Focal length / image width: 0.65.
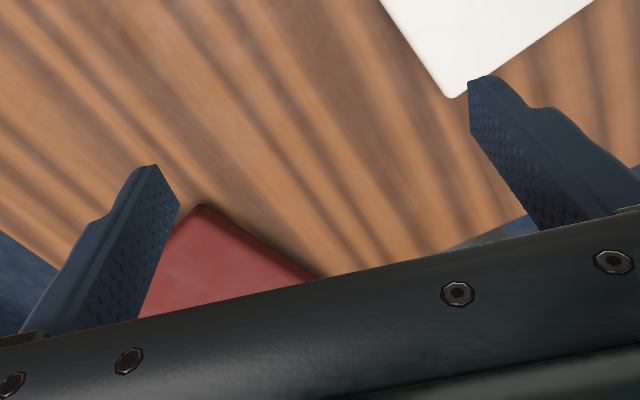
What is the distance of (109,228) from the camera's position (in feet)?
0.403

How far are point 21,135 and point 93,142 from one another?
6.6cm

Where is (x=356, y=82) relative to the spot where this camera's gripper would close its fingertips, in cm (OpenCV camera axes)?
(3.7, -9.0, 24.0)

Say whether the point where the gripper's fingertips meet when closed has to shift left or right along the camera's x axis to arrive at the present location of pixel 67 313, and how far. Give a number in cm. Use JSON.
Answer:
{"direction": "left", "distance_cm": 5.6}

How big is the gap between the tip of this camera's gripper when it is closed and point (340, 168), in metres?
0.297

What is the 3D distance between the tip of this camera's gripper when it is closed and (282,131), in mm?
273

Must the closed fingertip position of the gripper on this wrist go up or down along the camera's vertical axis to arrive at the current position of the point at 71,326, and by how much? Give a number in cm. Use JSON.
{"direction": "down", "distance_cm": 4.8}

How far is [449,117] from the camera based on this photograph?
41.7 centimetres

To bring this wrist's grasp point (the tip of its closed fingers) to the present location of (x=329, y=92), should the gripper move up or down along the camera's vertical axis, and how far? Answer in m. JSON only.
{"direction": "up", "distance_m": 0.082}

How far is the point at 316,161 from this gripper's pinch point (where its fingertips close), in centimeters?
29.0

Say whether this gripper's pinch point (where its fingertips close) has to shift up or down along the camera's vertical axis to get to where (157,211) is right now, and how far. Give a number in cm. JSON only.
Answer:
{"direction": "down", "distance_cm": 2.3}

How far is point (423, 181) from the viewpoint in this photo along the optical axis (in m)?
0.461

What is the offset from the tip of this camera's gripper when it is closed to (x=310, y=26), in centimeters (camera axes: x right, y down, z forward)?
(-0.5, -13.0, 20.9)

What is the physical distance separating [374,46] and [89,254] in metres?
0.319

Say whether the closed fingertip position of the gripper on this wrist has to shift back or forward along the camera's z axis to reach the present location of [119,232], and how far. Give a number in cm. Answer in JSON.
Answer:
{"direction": "back", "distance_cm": 3.0}

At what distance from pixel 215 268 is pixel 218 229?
54mm

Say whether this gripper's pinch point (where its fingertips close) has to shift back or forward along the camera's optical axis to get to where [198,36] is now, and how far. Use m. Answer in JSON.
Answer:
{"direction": "forward", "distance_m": 0.210}

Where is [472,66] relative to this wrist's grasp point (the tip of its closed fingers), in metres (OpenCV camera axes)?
(0.135, -0.097, 0.214)

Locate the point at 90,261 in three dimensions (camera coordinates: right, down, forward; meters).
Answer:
(-0.061, 0.016, 0.112)

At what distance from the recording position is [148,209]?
0.139 meters
